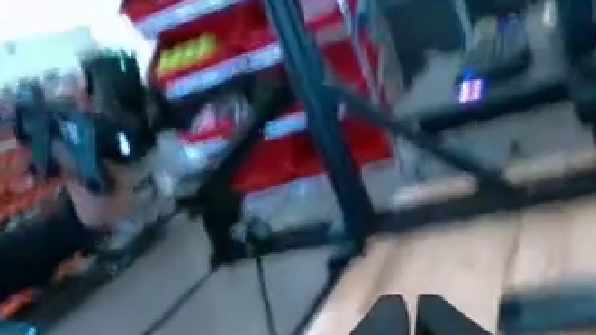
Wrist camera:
> The spot at pixel (x=488, y=290) vs the spot at pixel (x=357, y=226): is the first one farther from the camera? Reply YES or NO.
NO.
> How far away from the viewer does the spot at pixel (x=528, y=256) sit, in cm? Answer in a sentence.
From the viewpoint of this photo, the spot at pixel (x=528, y=256) is 64.3 centimetres away.
> Please report the distance between the lens and the spot at pixel (x=569, y=200). Use cm. Answer in a sentence.
Looking through the camera, the spot at pixel (x=569, y=200) is about 73.1 centimetres away.
